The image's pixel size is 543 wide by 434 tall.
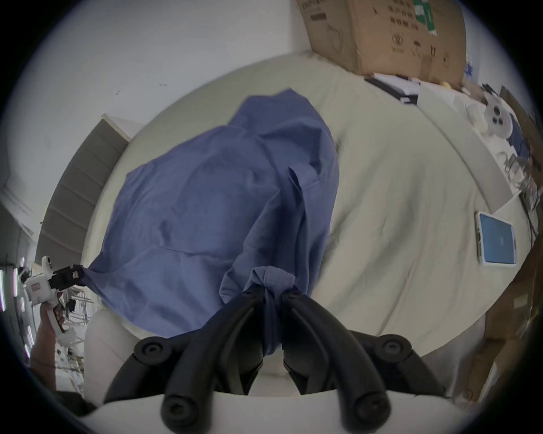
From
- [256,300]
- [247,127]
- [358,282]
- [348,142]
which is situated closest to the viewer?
[256,300]

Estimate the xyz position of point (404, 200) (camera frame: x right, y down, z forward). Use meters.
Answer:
(0.157, -0.020, 0.146)

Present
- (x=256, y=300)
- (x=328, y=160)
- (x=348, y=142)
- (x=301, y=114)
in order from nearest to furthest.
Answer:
(x=256, y=300) < (x=328, y=160) < (x=348, y=142) < (x=301, y=114)

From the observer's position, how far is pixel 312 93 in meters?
0.289

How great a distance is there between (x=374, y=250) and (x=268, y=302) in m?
0.118

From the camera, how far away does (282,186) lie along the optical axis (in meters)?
0.194

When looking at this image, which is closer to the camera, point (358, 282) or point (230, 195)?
point (358, 282)

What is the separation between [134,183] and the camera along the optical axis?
36.1cm

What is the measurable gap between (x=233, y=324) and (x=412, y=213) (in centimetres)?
20.1

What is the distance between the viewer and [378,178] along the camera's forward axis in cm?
16.8

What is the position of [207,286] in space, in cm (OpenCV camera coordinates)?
(-7.3, 7.9, 16.4)

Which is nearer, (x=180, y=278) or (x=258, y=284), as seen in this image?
(x=258, y=284)

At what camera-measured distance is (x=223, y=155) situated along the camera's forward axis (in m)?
0.258

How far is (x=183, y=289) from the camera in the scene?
17.7 cm

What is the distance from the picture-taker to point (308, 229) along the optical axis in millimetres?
152

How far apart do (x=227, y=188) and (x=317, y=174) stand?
125mm

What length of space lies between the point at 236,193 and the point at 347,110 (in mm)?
253

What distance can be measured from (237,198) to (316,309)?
169 mm

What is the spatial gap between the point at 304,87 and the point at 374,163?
29.0 cm

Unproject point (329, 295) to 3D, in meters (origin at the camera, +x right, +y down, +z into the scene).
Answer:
(0.055, 0.075, 0.135)

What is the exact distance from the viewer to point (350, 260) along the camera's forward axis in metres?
0.143

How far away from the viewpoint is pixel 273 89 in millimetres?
344

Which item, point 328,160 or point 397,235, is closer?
point 397,235
